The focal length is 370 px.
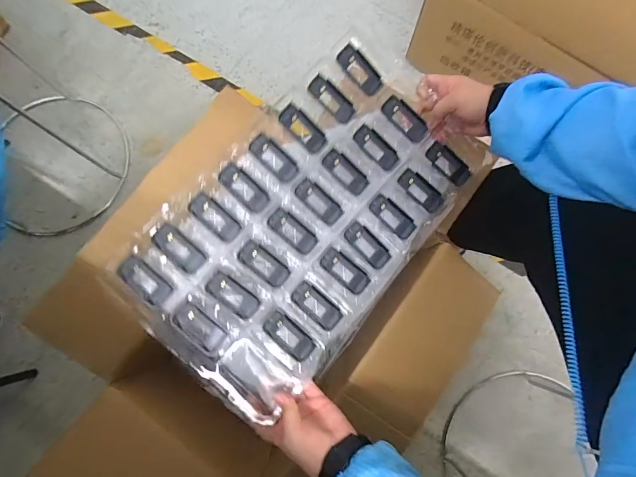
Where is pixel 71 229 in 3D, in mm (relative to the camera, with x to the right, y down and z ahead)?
(-617, -22, 924)

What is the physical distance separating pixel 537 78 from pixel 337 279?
34.9cm

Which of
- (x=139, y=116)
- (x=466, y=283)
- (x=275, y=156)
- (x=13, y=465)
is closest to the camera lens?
(x=275, y=156)

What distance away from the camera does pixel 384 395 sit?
61.6cm

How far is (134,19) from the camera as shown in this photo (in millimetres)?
1048

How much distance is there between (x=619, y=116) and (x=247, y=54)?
90.4cm

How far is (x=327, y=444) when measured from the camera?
16.58 inches

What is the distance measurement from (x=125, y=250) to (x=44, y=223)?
1.644ft

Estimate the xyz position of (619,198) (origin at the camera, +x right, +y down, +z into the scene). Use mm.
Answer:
(310, -41, 380)

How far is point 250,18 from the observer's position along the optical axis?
103.6 centimetres

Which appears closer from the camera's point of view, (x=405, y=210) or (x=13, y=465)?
(x=405, y=210)

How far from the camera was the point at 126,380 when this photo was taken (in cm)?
60.6

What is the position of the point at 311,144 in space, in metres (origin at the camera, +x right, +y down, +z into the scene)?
(-0.010, -0.139, 0.544)

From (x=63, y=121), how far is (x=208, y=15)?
48.2 centimetres

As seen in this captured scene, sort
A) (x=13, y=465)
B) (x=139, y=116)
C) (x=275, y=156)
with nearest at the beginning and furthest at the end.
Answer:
(x=275, y=156) < (x=13, y=465) < (x=139, y=116)

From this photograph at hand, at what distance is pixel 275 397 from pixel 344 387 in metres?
0.176

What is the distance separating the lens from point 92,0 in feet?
3.482

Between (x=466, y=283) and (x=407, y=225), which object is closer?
(x=407, y=225)

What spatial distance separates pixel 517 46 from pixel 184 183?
728 millimetres

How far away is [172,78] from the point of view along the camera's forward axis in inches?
39.56

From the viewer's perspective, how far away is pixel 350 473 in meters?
0.379

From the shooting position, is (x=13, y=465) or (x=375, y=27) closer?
(x=13, y=465)

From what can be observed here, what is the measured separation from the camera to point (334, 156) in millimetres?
538
